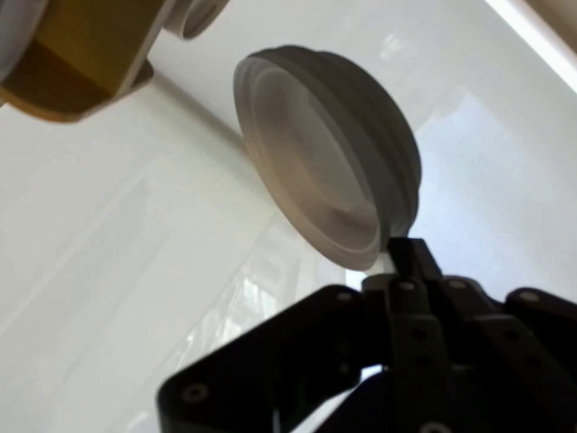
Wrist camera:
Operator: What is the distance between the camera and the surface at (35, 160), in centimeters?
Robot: About 82.3 centimeters.
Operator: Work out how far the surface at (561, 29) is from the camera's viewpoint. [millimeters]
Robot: About 1106 millimeters.
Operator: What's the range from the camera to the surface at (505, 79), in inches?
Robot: About 43.2 inches.
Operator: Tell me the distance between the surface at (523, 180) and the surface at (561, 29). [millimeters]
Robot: About 430 millimeters.
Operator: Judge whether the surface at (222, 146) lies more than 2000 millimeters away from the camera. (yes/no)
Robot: No.
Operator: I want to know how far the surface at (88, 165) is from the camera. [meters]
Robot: About 0.842 meters.
